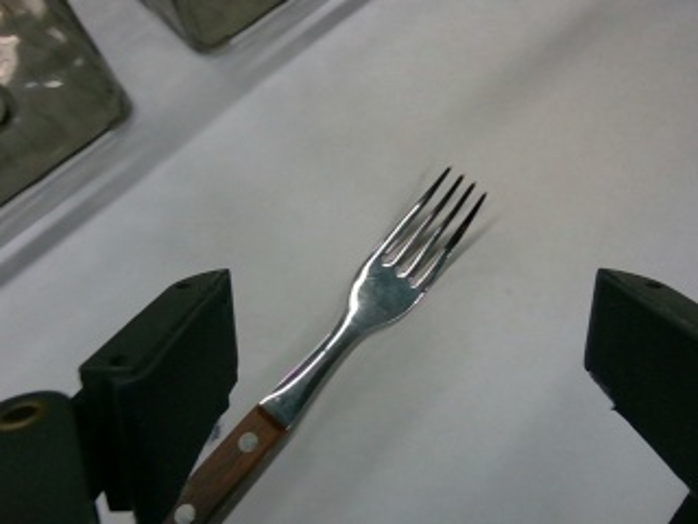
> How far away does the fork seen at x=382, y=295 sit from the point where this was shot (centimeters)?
17.3 centimeters
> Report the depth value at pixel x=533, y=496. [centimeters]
15.2 centimeters
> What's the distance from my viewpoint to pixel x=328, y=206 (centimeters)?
18.5 centimeters
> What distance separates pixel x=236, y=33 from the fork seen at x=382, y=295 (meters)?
0.132 meters
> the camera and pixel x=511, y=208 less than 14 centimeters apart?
no
